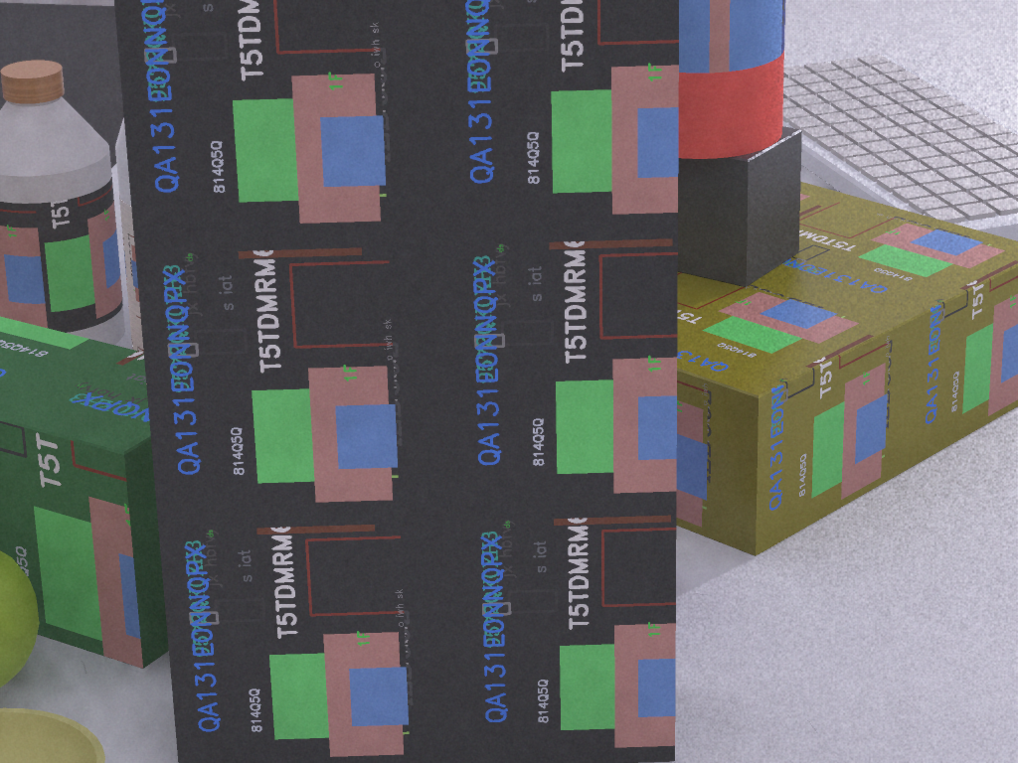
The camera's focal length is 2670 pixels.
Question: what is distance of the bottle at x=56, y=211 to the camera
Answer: The depth is 1315 mm.

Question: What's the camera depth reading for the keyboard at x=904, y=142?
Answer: Depth: 1571 mm.

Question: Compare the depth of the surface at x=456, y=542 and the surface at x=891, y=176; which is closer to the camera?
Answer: Looks like the surface at x=456, y=542.

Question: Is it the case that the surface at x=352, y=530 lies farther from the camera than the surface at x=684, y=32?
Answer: no

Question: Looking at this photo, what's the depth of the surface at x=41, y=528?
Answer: Estimated at 1066 mm.

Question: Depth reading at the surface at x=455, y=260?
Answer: The camera is 909 mm from the surface at x=455, y=260.

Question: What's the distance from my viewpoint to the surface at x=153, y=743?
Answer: About 1013 mm.

